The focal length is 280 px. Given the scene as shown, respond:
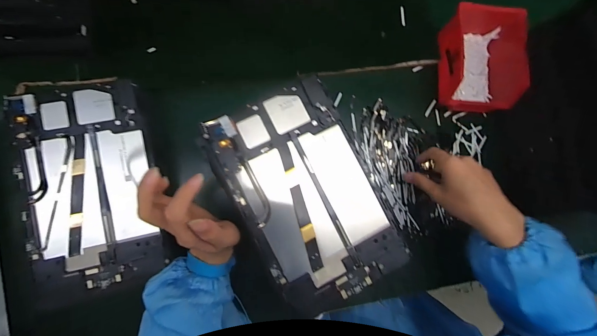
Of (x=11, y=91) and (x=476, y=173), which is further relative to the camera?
(x=11, y=91)

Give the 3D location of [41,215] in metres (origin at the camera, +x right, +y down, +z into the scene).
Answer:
(-0.302, 0.056, 0.332)

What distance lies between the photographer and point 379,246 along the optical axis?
0.318 metres

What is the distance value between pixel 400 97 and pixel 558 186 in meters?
0.251

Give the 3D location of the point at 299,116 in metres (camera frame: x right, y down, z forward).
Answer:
(0.001, -0.060, 0.326)

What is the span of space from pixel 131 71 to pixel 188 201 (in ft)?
0.887

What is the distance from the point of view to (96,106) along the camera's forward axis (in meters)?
0.347

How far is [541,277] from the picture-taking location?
300 mm

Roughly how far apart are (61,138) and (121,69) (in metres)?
0.127

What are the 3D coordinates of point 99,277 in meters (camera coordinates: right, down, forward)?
(-0.236, 0.130, 0.334)

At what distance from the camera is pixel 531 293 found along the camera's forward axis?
304 millimetres

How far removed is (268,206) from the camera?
1.025ft

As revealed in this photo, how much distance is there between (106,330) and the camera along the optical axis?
0.392 meters

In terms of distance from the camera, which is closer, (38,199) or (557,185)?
(38,199)

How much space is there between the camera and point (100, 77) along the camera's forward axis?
40.0 centimetres

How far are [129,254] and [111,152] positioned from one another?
126mm

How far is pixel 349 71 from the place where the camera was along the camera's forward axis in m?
0.442

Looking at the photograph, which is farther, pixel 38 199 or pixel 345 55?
pixel 345 55

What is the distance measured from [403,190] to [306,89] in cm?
23.1

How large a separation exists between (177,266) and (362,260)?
0.224 m

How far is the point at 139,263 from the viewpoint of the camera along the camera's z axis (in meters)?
0.341
